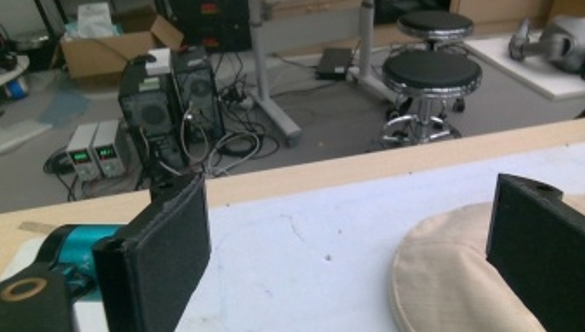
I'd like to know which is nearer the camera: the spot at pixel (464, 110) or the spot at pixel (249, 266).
The spot at pixel (249, 266) is nearer.
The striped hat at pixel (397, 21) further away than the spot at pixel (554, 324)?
I can't spot any striped hat.
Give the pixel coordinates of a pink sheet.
I can't see the pink sheet here.
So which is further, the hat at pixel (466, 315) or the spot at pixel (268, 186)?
The farther one is the spot at pixel (268, 186).
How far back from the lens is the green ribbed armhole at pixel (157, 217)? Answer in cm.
No green ribbed armhole in view, so I can't say.
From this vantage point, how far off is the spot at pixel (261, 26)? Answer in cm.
It's roughly 171.2 cm from the lens.
